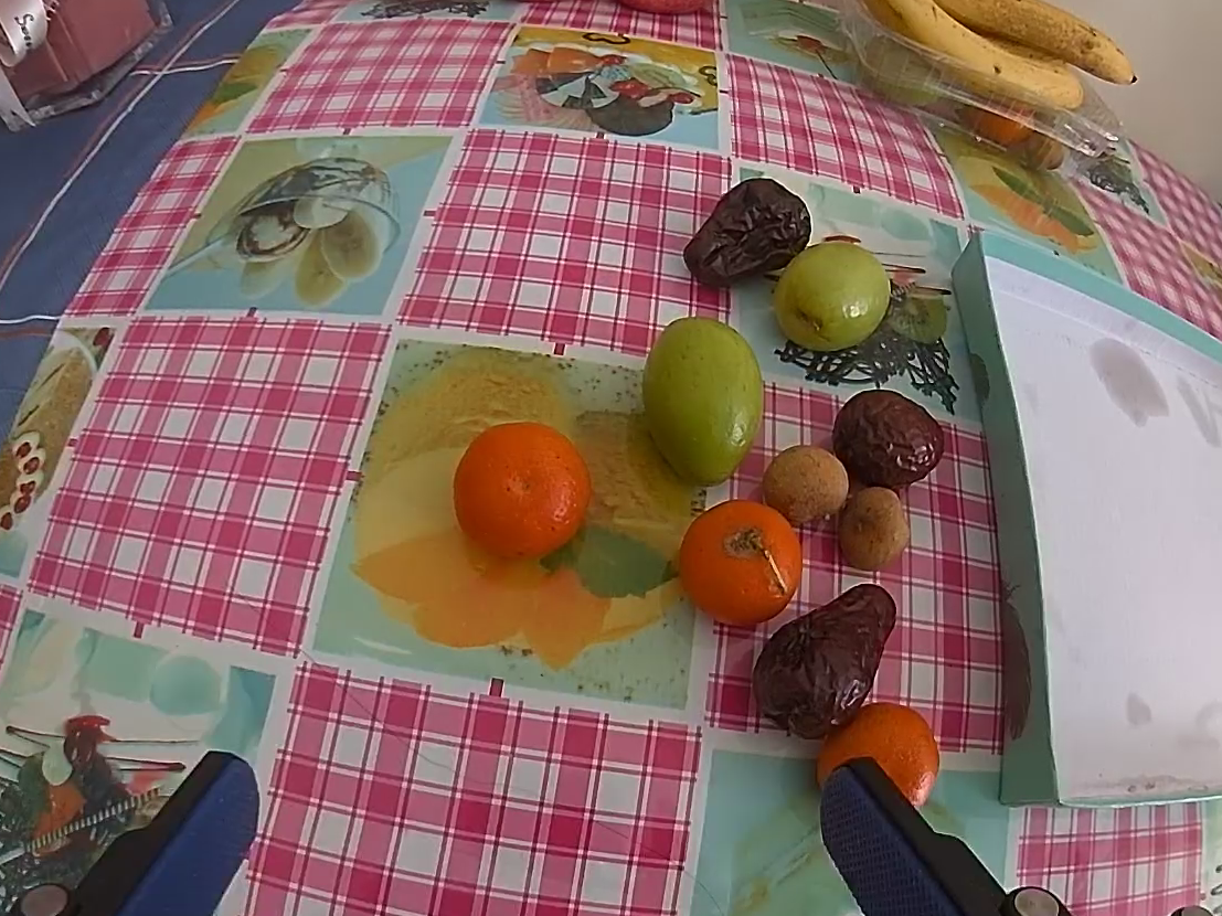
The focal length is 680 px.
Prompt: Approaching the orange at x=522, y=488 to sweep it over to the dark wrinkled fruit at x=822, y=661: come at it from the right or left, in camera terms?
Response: Left

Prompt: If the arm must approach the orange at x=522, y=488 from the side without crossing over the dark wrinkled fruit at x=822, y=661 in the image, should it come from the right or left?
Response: Left

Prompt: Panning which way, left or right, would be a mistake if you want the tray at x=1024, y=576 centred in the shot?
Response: Left

